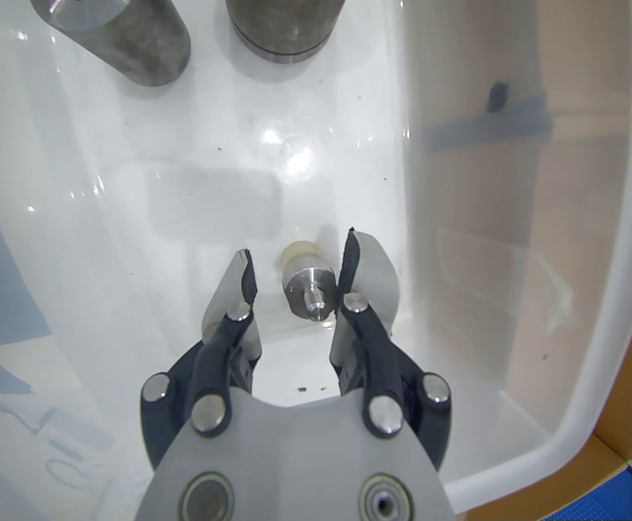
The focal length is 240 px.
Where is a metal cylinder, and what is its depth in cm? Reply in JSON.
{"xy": [284, 31], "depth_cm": 8.8}
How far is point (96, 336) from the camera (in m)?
0.147
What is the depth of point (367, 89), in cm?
12.4
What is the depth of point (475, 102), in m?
0.088
